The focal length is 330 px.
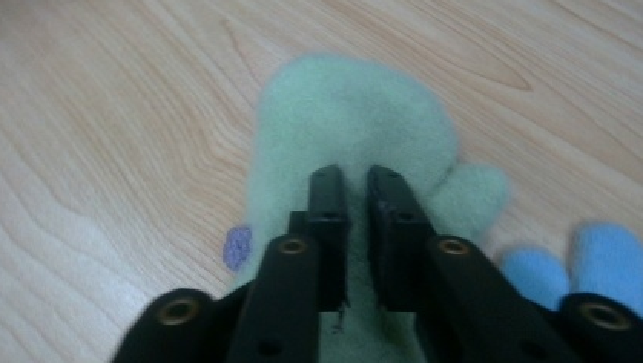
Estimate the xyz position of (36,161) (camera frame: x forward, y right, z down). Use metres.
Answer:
(0.128, -0.111, -0.008)

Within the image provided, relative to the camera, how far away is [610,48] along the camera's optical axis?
144 millimetres

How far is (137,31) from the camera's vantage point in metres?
0.151

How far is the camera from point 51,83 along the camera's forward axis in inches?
5.55

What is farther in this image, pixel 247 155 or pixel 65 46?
pixel 65 46

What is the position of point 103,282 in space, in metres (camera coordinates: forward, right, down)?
(0.111, -0.073, 0.034)

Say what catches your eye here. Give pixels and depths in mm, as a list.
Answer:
- held mitten (579, 256): 108 mm
- pale green mitten (356, 112): 96 mm

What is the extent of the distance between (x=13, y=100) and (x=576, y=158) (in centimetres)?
22.7

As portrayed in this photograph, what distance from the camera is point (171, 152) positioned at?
129 mm

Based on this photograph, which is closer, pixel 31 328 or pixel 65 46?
pixel 31 328

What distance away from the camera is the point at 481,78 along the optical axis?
13.9 cm

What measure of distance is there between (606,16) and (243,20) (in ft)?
0.540

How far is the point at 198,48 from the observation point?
0.481ft

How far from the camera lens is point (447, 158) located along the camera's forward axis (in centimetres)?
9.5

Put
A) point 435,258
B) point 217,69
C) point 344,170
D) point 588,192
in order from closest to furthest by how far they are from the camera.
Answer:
point 435,258, point 344,170, point 588,192, point 217,69

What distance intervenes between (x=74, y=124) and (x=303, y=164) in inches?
4.13

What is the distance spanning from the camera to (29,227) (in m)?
0.119

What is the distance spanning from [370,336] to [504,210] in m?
0.068
